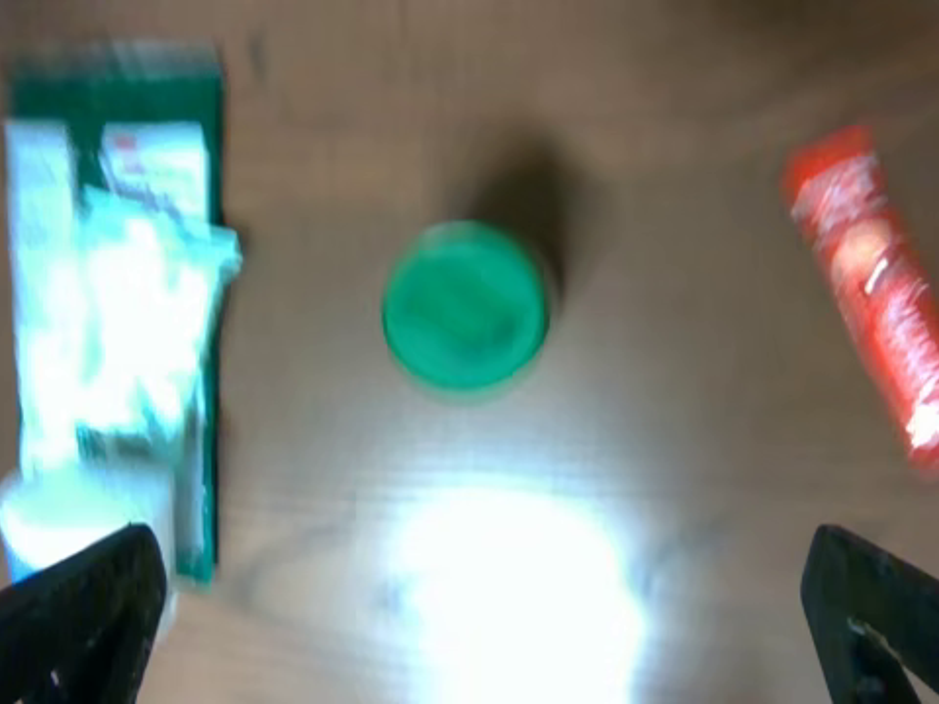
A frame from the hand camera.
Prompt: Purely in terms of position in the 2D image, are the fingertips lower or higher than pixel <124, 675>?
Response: The fingertips are higher in the 2D image.

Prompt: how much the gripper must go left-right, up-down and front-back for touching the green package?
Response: The green package is 20.3 cm left, 4.9 cm up and 30.1 cm forward.

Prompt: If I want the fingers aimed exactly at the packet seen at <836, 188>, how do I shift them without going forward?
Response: Slide 15.9 cm right and 2.0 cm up.

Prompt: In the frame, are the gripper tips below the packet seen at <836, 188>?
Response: Yes.

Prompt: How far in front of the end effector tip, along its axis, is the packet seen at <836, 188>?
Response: 21.4 cm in the pointing direction.

